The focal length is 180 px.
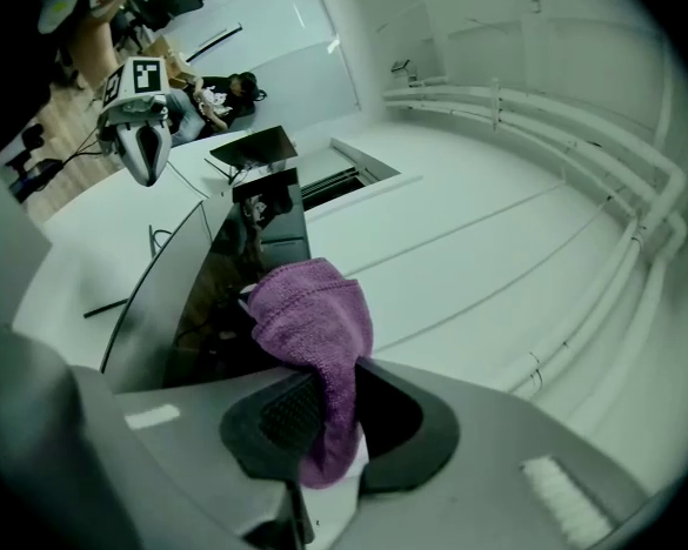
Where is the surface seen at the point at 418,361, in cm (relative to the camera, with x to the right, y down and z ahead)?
(19.7, 23.1, 43.3)

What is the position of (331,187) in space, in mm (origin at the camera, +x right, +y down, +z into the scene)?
(-129, -887, 1689)

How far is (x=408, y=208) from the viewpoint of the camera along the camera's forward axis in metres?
0.83

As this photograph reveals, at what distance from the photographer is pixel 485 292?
1.580ft

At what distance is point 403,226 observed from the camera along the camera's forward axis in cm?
75.9

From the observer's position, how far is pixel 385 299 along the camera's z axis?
0.58 meters

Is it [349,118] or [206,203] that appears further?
[349,118]

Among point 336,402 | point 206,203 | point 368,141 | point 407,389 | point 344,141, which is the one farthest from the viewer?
point 344,141

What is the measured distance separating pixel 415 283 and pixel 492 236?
39.5 centimetres

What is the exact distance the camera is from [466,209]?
713mm

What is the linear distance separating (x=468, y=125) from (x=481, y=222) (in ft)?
6.81

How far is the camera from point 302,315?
0.10m

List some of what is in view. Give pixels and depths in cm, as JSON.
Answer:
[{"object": "purple cloth", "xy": [315, 319], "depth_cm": 9.8}]

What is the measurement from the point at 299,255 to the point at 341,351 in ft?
0.44

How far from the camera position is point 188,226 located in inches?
14.03

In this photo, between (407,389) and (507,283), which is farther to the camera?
(507,283)

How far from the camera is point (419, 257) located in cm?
63.6

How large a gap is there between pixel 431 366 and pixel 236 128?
3388 mm
